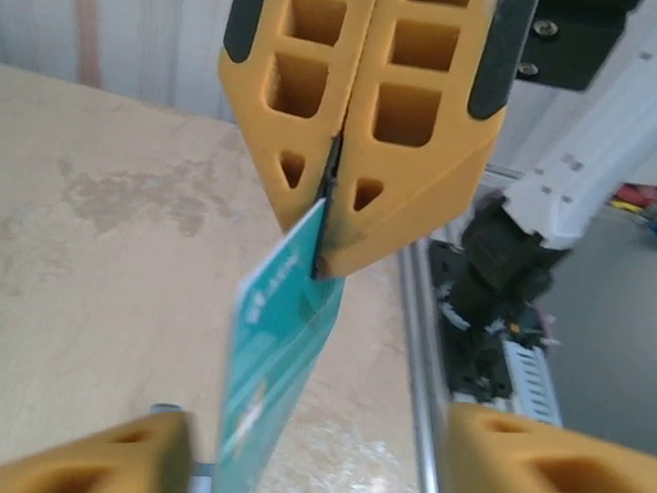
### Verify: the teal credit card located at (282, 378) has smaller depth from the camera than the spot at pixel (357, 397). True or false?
True.

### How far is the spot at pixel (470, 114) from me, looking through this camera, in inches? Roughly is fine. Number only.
3

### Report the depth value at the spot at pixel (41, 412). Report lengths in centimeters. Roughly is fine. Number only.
36

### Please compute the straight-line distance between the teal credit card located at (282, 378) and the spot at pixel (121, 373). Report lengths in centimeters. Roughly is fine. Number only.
36

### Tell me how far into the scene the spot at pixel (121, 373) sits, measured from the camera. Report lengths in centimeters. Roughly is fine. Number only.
40

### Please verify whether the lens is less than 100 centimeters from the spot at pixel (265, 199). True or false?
True.

